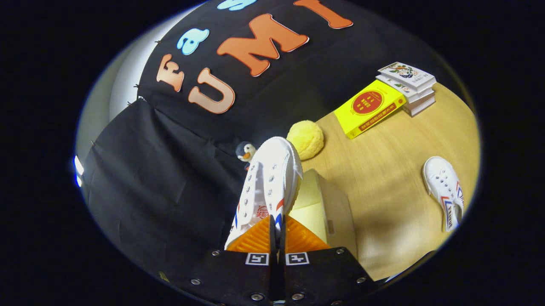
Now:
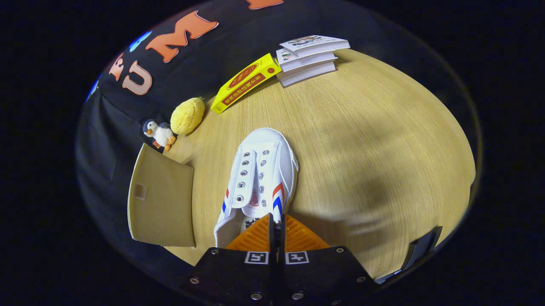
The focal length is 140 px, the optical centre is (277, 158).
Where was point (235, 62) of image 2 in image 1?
[336, 86]
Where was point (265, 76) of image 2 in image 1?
[396, 106]
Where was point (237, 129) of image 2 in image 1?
[395, 154]
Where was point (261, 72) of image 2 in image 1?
[394, 102]
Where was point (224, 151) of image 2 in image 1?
[393, 174]
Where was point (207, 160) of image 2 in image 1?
[371, 185]
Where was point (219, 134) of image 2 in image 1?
[371, 158]
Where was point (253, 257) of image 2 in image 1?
on the gripper
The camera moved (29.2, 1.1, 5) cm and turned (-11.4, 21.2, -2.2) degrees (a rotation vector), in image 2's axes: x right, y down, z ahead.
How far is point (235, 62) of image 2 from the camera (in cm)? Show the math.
In image 1: (336, 86)
Lens distortion: too large to triangulate
Estimated depth ≈ 47.7 cm
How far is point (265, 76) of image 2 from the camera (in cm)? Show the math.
In image 1: (396, 106)
Lens distortion: too large to triangulate
Estimated depth ≈ 31.6 cm
